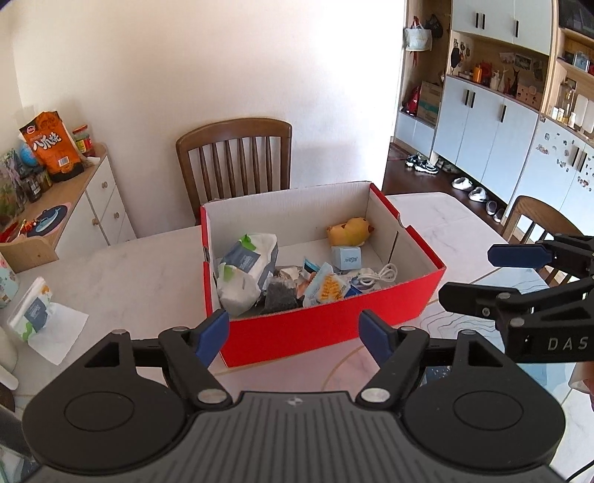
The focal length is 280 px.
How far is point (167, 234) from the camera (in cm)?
50.3
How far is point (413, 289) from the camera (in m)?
0.293
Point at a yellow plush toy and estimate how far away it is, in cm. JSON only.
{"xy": [351, 233], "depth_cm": 43.7}
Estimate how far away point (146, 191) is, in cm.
102.5
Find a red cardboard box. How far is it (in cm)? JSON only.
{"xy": [297, 215], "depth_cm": 44.1}
